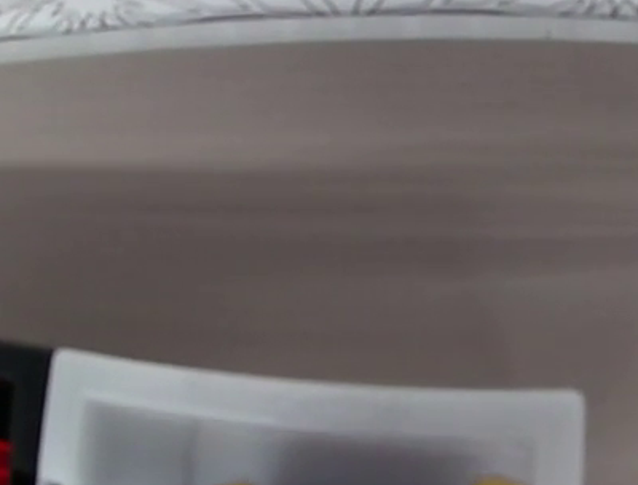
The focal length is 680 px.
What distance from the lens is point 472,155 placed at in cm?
23.4

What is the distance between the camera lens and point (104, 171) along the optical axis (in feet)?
0.850

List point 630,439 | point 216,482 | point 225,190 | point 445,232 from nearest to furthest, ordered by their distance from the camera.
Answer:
point 216,482, point 630,439, point 445,232, point 225,190

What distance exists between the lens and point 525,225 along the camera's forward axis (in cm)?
22.2

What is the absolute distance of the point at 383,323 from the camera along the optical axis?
22.0 cm

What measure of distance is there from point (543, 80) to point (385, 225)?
8.4 cm

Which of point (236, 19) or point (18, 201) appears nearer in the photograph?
point (18, 201)

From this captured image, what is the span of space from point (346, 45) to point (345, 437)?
0.172 meters

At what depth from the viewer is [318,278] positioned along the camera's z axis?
22.9 cm

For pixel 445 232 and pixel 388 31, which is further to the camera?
pixel 388 31

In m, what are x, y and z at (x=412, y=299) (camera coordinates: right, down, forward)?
(0.031, 0.019, 0.221)

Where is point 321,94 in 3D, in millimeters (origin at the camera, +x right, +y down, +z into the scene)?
(1, -56, 254)

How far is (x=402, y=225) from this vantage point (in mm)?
231

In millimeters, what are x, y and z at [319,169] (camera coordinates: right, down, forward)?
(0, -26, 243)

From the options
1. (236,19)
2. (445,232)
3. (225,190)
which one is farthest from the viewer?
(236,19)

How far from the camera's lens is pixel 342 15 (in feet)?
0.944

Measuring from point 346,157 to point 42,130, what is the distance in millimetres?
137

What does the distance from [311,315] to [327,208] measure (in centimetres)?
3.9

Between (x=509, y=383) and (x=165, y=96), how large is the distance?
174 millimetres

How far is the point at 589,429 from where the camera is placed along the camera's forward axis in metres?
0.196

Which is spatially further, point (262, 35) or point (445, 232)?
point (262, 35)

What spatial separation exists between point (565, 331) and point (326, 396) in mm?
105

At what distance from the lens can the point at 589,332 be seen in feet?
0.676
